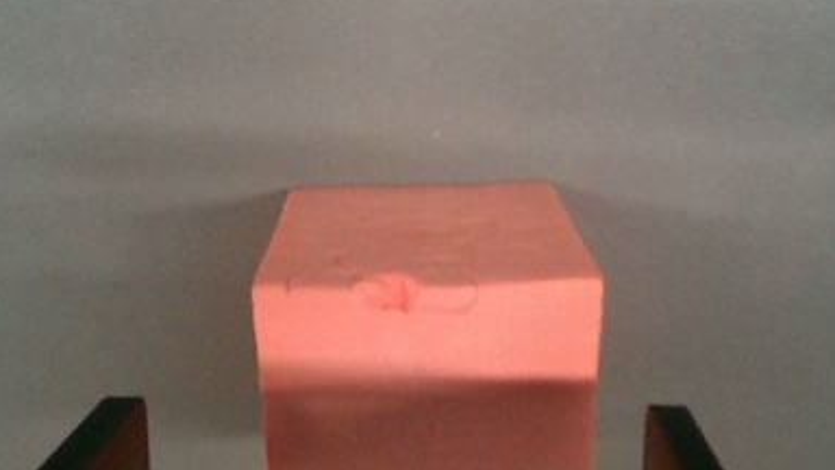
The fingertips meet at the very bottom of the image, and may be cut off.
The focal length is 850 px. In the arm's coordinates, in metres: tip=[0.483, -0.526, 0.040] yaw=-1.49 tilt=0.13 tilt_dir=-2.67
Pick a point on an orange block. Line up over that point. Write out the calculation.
Orange block: pixel (425, 366)
Where the gripper would land: (397, 452)
Gap right in the image: about 0.006 m
Gap up in the image: about 0.025 m
Image right, in the arm's axes = (cos(yaw), sin(yaw)) = (cos(-1.49), sin(-1.49)) = (0.081, -0.997)
Image up, in the arm's axes = (-sin(yaw), cos(yaw)) = (0.997, 0.081)
Move = gap right * image right + gap up * image up = 0.006 * (0.081, -0.997) + 0.025 * (0.997, 0.081) = (0.025, -0.004) m
New position = tip + move = (0.483, -0.526) + (0.025, -0.004) = (0.508, -0.530) m
Length of the move = sqrt(0.025^2 + (-0.004)^2) = 0.025 m
Lined up to begin with (within 0.02 m)? 0.025 >= 0.02, so no
